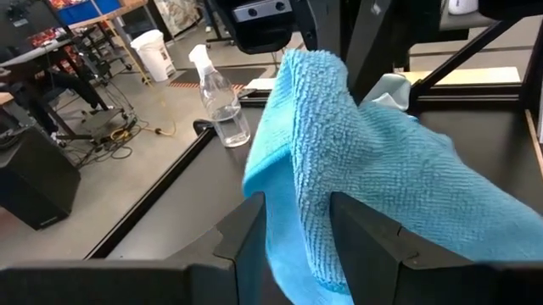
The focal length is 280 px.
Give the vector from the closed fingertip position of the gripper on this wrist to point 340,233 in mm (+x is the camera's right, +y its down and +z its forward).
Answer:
(12, 7, -17)

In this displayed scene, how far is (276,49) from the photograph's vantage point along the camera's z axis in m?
0.20

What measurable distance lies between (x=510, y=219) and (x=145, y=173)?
8.272 ft

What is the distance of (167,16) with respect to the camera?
5100 millimetres

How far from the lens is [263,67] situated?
136.33 inches

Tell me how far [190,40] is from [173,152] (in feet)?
11.79

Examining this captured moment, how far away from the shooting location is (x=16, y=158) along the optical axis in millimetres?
1877

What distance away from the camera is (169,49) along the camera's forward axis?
5.18 meters

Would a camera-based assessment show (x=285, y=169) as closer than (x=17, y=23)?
Yes

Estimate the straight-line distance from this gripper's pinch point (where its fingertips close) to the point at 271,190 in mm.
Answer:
16

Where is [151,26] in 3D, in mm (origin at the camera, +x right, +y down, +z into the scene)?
(-1887, -1990, 4201)

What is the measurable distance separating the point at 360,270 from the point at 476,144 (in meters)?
0.56

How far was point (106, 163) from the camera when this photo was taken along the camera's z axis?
2.62 m

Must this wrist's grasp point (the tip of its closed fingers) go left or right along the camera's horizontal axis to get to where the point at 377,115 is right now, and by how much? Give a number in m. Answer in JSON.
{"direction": "right", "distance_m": 0.035}

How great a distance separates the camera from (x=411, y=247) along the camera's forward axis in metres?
0.06

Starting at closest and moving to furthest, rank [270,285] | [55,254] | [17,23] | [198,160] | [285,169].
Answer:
[285,169]
[270,285]
[198,160]
[55,254]
[17,23]

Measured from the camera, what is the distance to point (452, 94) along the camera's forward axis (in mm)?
614

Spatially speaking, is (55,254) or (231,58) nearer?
(55,254)

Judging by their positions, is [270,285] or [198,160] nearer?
[270,285]

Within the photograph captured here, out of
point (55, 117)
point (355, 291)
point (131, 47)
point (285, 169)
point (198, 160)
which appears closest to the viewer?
point (355, 291)

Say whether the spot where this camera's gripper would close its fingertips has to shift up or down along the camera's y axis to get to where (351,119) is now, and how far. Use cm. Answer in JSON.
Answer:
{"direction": "up", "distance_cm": 3.3}

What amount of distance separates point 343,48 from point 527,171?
49.9cm

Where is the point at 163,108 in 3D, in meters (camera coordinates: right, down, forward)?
(-1.327, -0.572, 3.290)

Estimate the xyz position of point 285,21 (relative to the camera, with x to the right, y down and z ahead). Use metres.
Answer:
(0.008, -0.091, 0.185)

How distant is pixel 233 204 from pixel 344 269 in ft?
1.60

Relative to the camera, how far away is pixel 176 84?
3.77m

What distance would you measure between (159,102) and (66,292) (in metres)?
3.76
